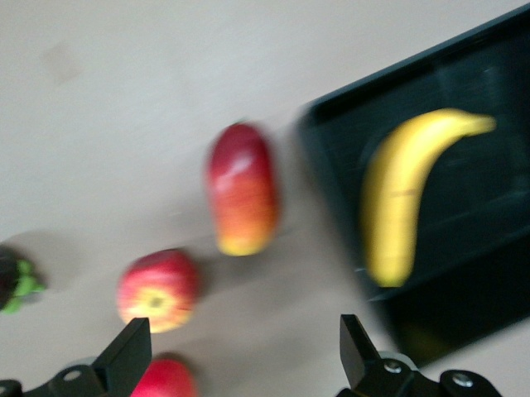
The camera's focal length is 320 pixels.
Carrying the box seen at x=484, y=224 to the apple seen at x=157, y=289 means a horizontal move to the left in the frame.
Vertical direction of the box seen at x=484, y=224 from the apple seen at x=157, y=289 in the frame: up
